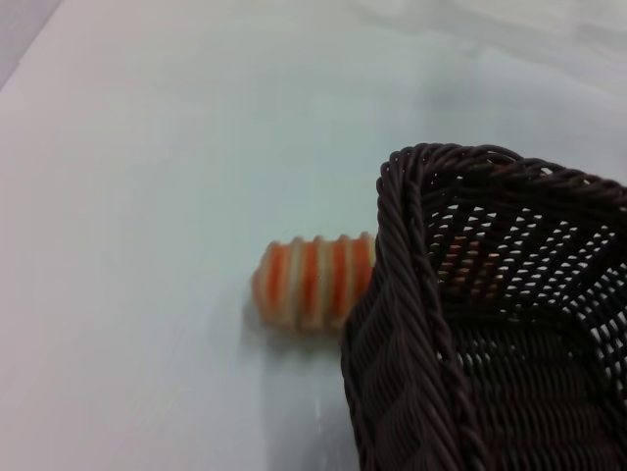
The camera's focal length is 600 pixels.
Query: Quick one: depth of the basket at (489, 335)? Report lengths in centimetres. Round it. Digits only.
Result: 36
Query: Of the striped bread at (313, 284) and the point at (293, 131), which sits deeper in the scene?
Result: point at (293, 131)
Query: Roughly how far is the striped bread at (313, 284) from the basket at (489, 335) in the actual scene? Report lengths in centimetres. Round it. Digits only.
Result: 11
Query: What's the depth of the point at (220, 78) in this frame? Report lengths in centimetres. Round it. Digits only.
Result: 52
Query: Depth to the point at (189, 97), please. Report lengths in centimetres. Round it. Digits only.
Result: 51
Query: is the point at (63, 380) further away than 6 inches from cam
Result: yes
